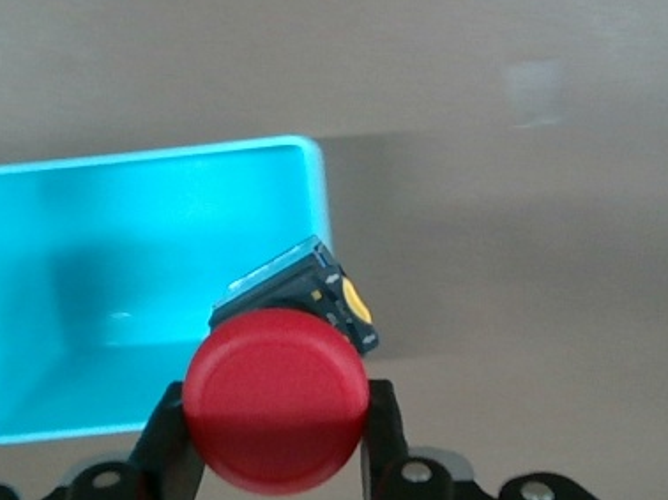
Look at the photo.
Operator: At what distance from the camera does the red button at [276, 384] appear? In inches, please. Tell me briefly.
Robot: Looking through the camera, the red button at [276, 384] is about 5.4 in away.
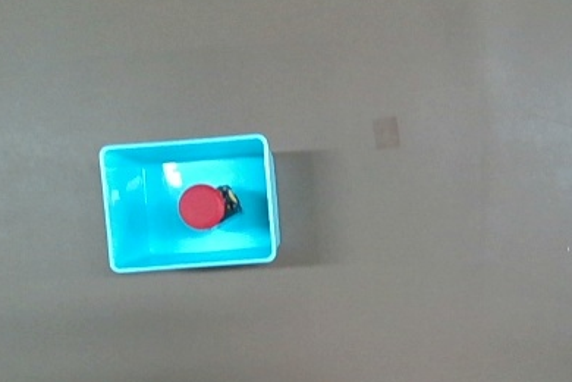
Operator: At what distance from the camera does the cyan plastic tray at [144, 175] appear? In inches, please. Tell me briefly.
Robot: Looking through the camera, the cyan plastic tray at [144, 175] is about 21.4 in away.
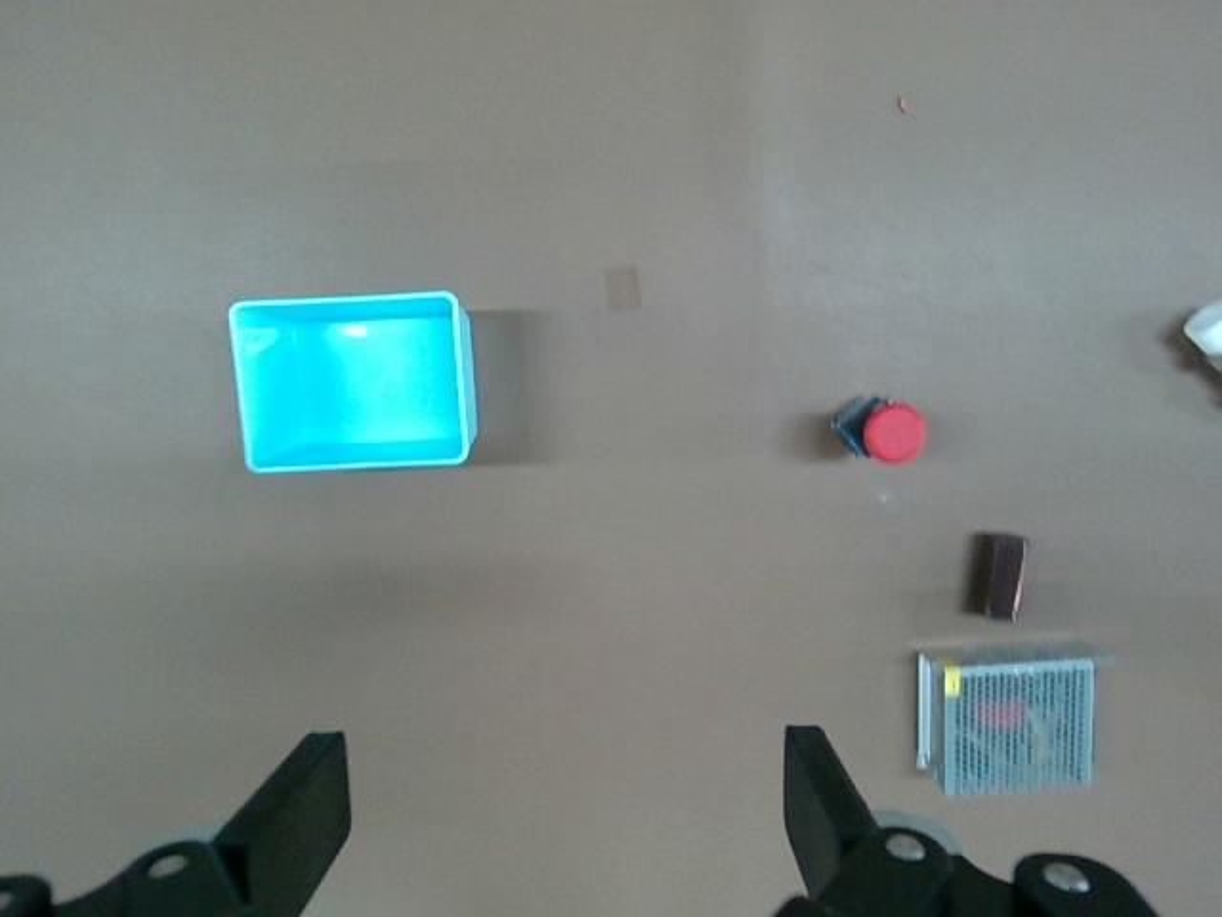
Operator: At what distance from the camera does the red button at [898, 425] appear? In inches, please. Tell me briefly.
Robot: Looking through the camera, the red button at [898, 425] is about 18.2 in away.
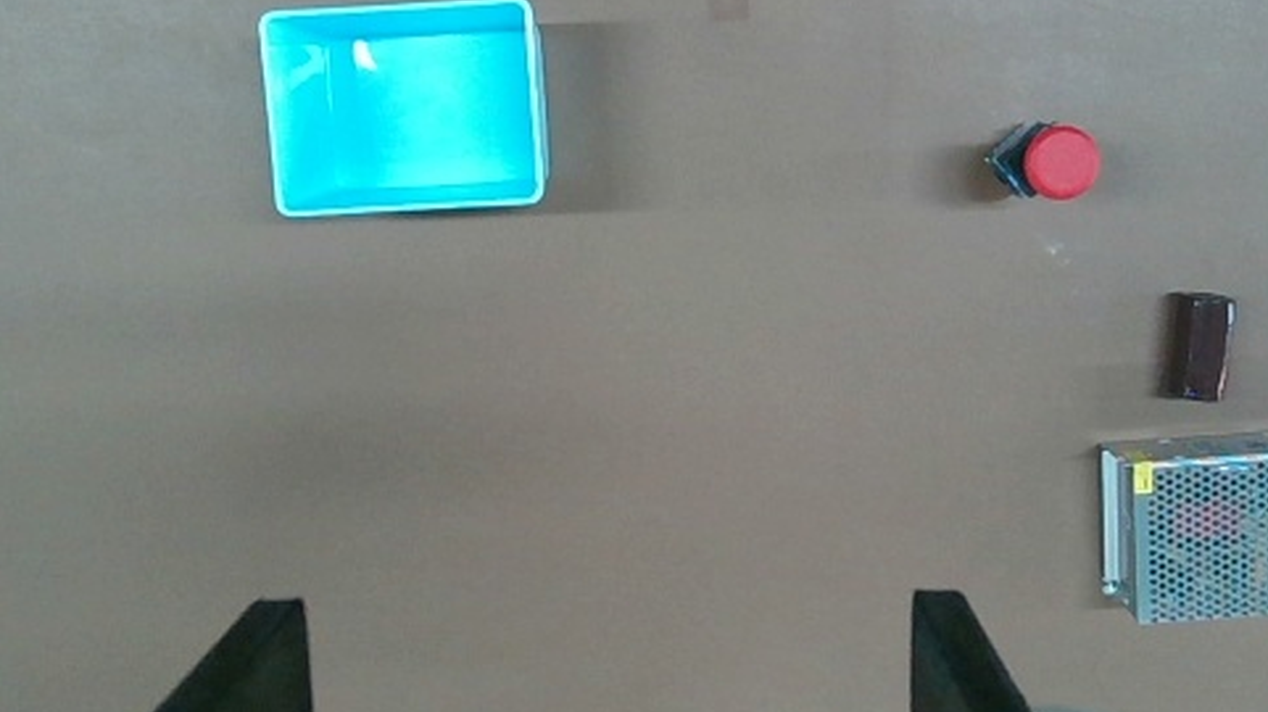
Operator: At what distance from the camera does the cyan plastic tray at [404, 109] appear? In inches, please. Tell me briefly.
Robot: Looking through the camera, the cyan plastic tray at [404, 109] is about 23.8 in away.
